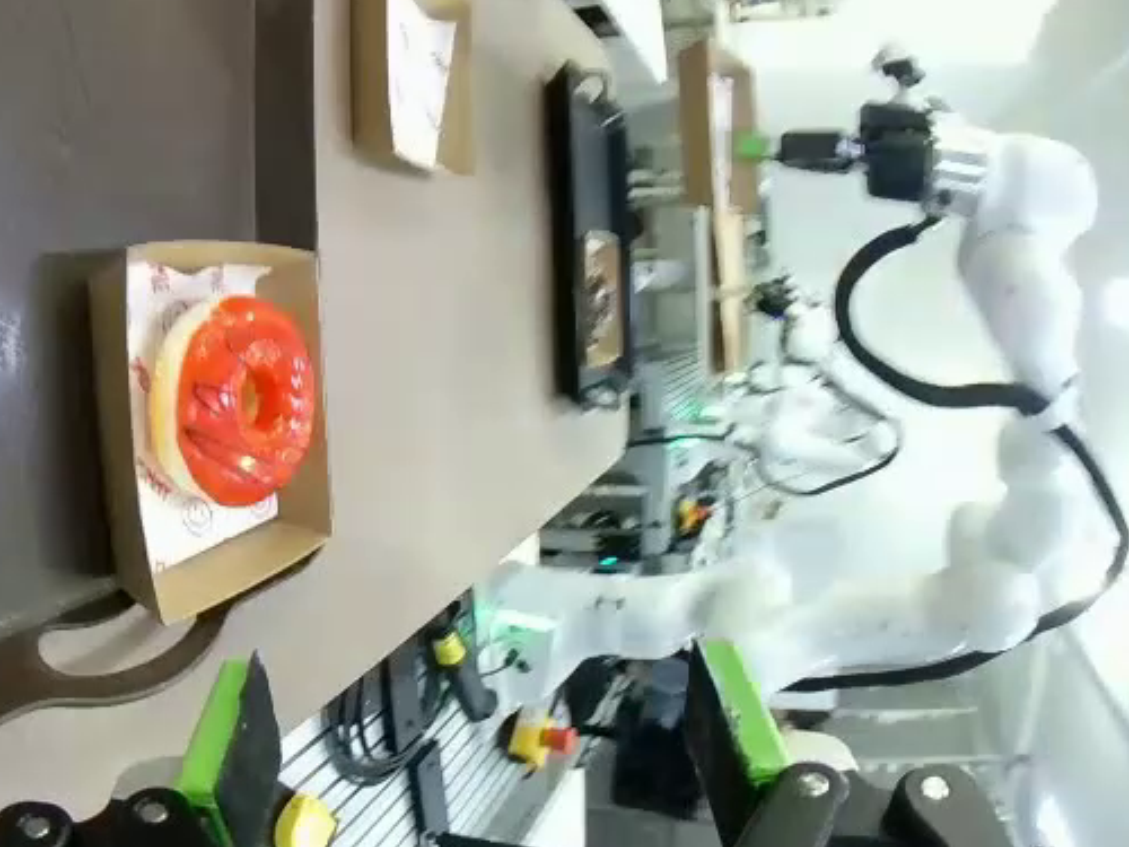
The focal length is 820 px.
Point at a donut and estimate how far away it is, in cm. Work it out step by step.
Pixel: (229, 403)
Endpoints: (231, 297), (231, 504)
Size in the image = 504 - 297 = 207 px
Physical size ~ 8.8 cm
Depth = focal length * physical size / size in the image = 820 * 8.8 / 207 = 34.9 cm
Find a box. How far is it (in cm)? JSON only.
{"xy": [179, 590], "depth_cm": 31.3}
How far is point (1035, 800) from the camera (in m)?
3.137
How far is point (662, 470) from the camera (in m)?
2.522
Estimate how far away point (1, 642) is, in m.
0.248
